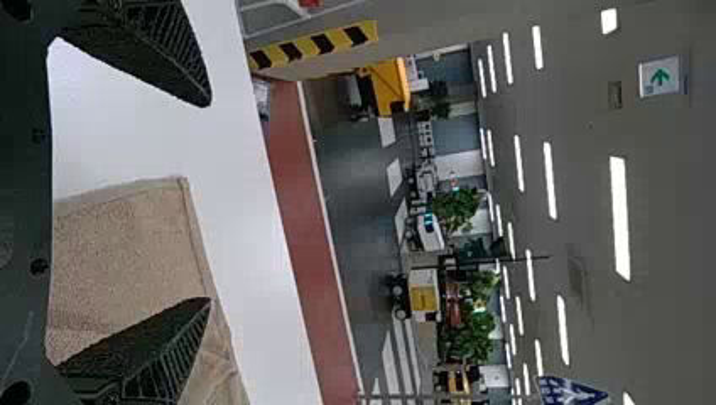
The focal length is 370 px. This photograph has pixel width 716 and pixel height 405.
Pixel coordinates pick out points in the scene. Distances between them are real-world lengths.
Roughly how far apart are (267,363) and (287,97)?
2.565m

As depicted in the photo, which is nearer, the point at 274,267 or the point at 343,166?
the point at 274,267

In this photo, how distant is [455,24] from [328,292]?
220.8 cm

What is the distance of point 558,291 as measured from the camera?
21.058ft

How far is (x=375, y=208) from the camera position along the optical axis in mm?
5364

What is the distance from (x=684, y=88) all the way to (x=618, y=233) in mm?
1715

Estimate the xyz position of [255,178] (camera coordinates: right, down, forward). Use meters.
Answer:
(-0.135, -0.030, 0.484)

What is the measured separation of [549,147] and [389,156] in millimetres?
2848

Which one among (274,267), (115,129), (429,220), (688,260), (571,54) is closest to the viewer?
(115,129)

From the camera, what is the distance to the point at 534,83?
20.534 feet

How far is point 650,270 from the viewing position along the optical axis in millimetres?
3246

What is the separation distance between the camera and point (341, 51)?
2114 mm

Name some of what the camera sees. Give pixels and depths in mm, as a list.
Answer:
- towel [127,253]: 276 mm

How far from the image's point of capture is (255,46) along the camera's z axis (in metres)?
2.044

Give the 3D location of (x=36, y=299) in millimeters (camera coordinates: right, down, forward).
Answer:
(-92, 28, 103)

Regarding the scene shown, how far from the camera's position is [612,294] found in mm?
4151

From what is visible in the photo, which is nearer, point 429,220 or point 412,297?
point 412,297

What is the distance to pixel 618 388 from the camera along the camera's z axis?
4314 mm
